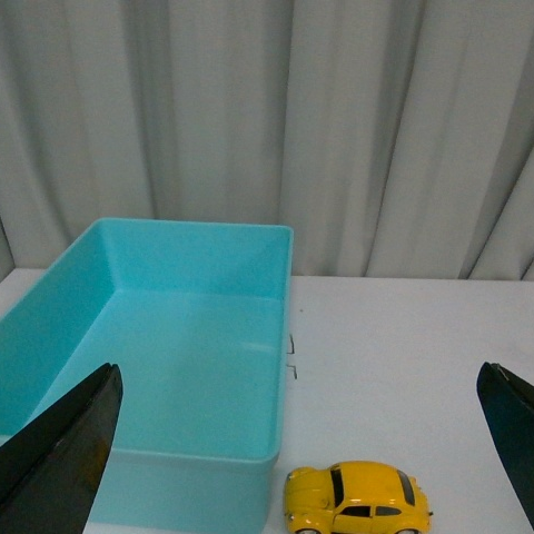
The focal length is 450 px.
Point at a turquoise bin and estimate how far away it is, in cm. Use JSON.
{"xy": [188, 227], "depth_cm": 52.5}
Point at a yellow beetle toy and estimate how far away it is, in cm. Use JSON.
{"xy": [358, 496], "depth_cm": 30.1}
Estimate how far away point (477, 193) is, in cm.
53.4
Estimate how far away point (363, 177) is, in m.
0.537
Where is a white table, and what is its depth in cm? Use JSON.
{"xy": [454, 356], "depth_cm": 49.1}
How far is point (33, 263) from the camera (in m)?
0.630
